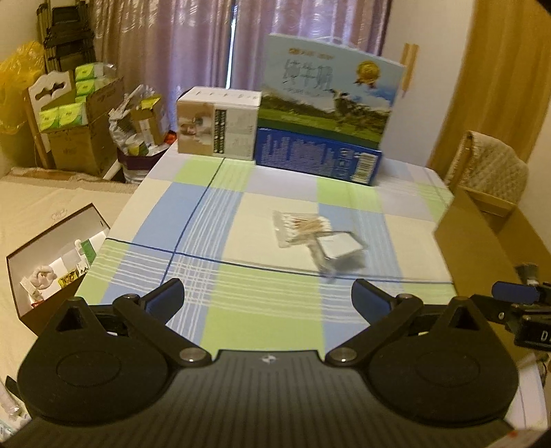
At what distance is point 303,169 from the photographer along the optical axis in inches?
22.33

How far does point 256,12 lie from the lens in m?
1.088

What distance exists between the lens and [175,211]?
1.414ft

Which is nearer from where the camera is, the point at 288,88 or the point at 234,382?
the point at 234,382

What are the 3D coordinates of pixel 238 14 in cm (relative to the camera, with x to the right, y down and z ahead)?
(-16.3, -111.6, 107.6)

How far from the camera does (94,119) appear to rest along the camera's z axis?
84.0 centimetres

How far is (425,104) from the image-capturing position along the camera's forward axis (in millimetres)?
734

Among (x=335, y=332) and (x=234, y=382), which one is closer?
(x=234, y=382)

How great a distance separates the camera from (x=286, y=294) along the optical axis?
338mm

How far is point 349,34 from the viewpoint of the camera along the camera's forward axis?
3.619 feet

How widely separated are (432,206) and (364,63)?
38.3cm

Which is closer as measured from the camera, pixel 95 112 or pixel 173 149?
pixel 173 149

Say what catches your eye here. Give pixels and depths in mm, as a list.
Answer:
- counter (241, 221): 434 mm
- small white-faced packet (341, 250): 361 mm
- open brown box (55, 265): 556 mm
- blue milk carton (327, 100): 464 mm
- dark blue box (317, 159): 548 mm

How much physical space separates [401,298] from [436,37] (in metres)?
1.010

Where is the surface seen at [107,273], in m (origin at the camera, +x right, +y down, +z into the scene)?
(-0.234, 0.079, 0.315)

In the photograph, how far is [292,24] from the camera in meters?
1.133

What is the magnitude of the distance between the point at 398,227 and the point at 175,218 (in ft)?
1.399

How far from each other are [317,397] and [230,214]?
40.7cm
